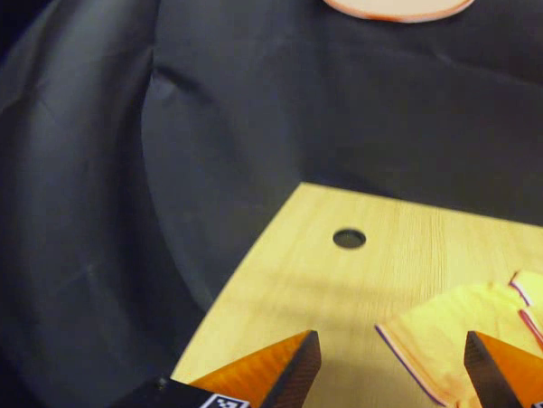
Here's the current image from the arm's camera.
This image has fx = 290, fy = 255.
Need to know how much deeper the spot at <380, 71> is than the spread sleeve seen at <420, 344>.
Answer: Something like 5.5 in.
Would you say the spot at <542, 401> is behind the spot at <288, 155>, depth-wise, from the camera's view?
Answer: no
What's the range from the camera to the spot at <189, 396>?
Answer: It's roughly 3.2 in from the lens.
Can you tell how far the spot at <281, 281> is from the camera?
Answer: Somewhere near 14.9 in.
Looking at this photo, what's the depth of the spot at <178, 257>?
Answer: 28.0 in.
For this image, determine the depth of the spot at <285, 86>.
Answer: About 19.4 in from the camera.
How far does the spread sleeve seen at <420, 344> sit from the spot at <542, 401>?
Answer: Estimated: 9.9 in.
